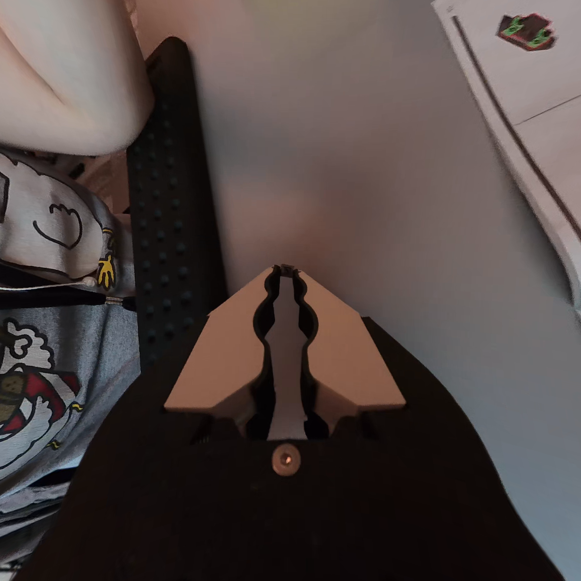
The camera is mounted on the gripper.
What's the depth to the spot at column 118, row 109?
It's about 8.6 inches away.
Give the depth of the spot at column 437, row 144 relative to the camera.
Roughly 5.5 inches from the viewpoint.
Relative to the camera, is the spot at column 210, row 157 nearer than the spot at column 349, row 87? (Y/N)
N.
